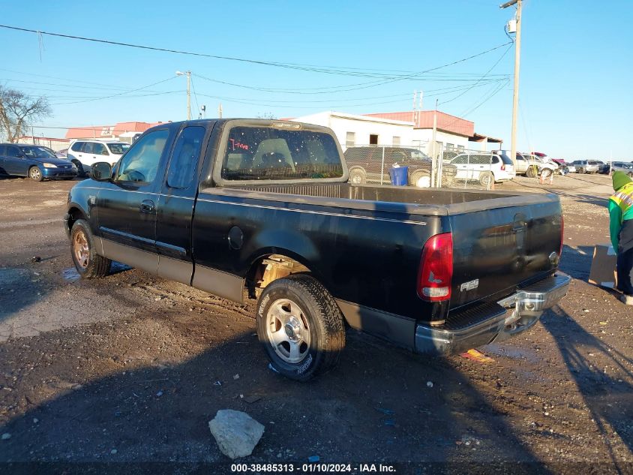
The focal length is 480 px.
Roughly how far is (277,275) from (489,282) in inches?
68.7

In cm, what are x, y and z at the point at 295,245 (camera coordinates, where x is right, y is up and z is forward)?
(-16, -5, 352)

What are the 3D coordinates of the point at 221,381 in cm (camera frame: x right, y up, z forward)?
(-74, -112, 373)

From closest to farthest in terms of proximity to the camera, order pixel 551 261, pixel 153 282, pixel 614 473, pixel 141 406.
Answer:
pixel 614 473, pixel 141 406, pixel 551 261, pixel 153 282

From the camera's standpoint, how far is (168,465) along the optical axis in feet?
8.99

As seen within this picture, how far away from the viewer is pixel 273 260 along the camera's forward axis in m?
3.99

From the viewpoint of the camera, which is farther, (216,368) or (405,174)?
(405,174)

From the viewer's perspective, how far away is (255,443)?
2.86 m

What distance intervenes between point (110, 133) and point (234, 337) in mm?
47226

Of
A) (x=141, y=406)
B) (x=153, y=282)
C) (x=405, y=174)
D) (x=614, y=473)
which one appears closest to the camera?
(x=614, y=473)

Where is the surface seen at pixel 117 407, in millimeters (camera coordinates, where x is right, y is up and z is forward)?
(-1384, -1183, 3343)

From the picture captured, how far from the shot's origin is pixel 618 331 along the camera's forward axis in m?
5.03

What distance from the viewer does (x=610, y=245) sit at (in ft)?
22.3

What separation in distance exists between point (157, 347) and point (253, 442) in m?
1.85

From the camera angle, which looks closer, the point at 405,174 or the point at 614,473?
the point at 614,473

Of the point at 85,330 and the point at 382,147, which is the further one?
the point at 382,147

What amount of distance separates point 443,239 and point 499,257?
2.32 ft

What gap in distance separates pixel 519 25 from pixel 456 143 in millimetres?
16780

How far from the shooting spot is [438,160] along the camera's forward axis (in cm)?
1698

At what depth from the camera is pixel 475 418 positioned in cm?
332

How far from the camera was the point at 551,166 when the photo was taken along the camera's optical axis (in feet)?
119

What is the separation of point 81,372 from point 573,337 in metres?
4.59

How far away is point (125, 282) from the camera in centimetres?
633
